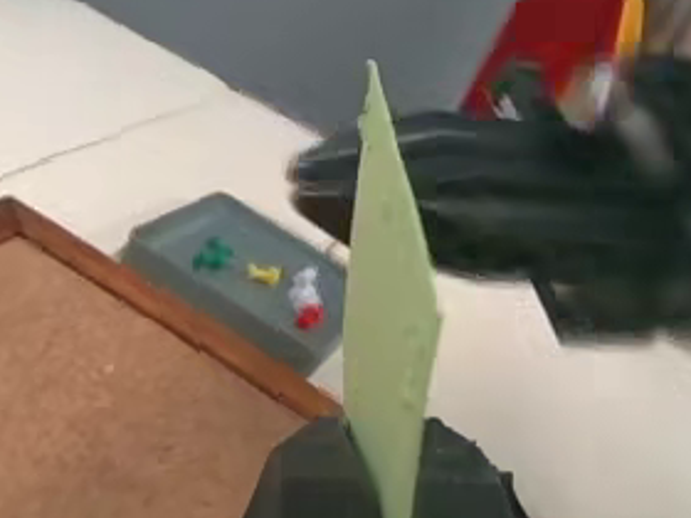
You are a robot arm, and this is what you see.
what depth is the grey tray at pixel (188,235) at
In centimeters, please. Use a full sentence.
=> Measured from the camera, the grey tray at pixel (188,235) is 41.1 centimeters away.
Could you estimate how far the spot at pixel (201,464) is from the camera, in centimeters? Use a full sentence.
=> The z-distance from the camera to the spot at pixel (201,464) is 26.7 centimeters.
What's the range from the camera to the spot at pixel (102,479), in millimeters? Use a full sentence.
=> The spot at pixel (102,479) is at a depth of 242 millimeters.
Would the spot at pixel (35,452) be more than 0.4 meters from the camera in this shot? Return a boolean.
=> false
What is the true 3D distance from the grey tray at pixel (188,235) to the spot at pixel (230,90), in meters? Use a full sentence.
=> The distance from the grey tray at pixel (188,235) to the spot at pixel (230,90) is 0.277 meters.
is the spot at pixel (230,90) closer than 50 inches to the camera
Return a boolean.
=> true
